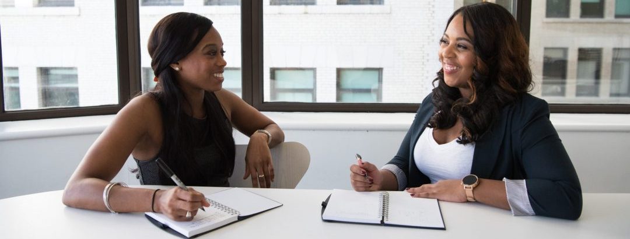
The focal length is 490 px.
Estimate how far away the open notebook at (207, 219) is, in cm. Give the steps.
Edge pixels: (145, 215), (281, 204)
Real size ≈ 37.4 cm
Size in the image = √((281 − 145)² + (215 − 204)²) = 136 px
Distance from the camera = focal length × real size ÷ size in the image = 490 × 37.4 ÷ 136 = 134.8 cm
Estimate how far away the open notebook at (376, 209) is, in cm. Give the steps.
Edge pixels: (322, 204), (442, 213)
Real size ≈ 33.7 cm
Size in the image = √((442 − 322)² + (213 − 204)²) = 120 px
Distance from the camera = focal length × real size ÷ size in the image = 490 × 33.7 ÷ 120 = 137.6 cm
